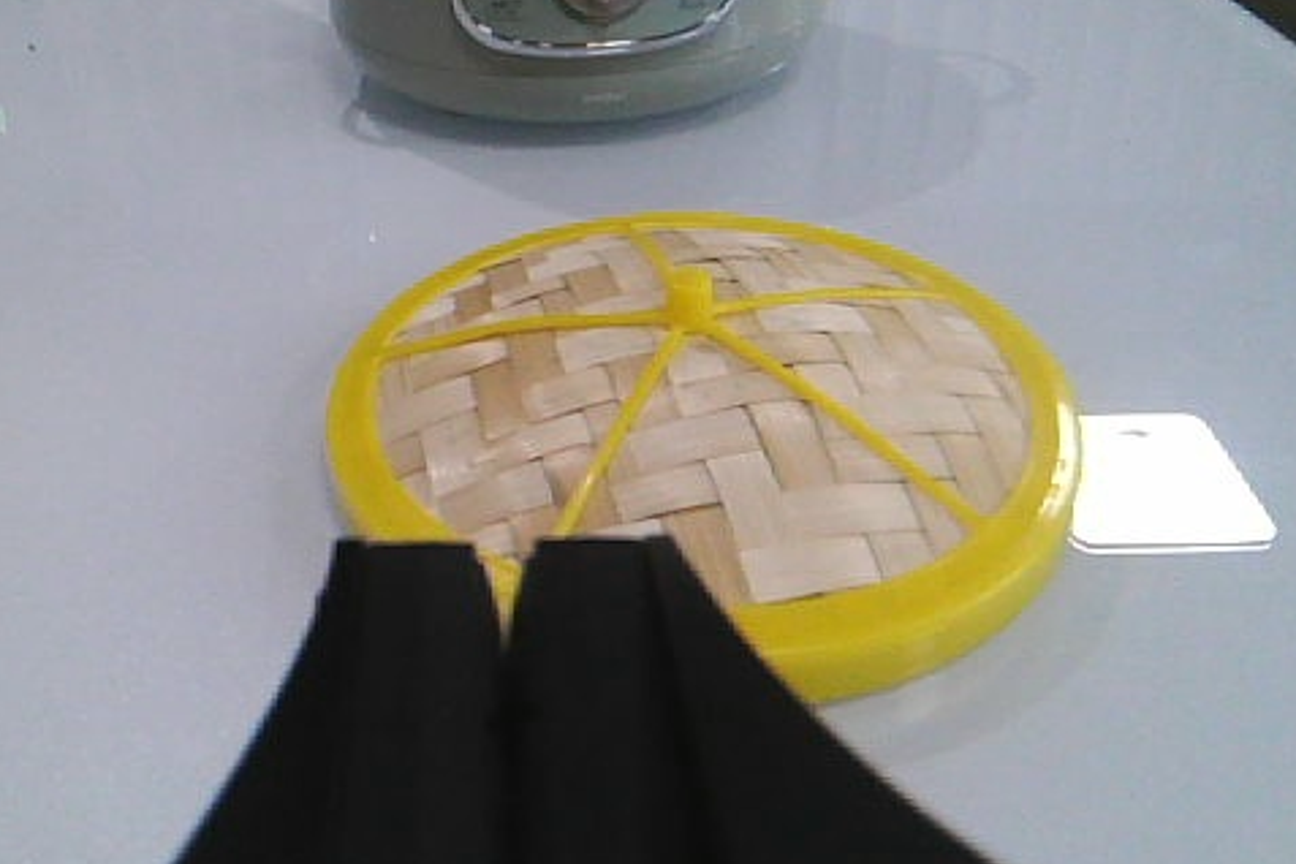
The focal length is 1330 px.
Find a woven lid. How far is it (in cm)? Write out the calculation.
Location: (792, 398)
Endpoints: (374, 325), (1062, 537)
Span in pixels = √((1062 − 374)² + (537 − 325)²) = 720 px
Actual span ≈ 21.3 cm
Distance from the camera = focal length × actual span ÷ span in pixels = 1330 × 21.3 ÷ 720 = 39.3 cm
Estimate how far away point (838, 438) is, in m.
0.355
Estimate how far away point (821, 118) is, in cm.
61.6
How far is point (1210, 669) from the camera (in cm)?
32.3
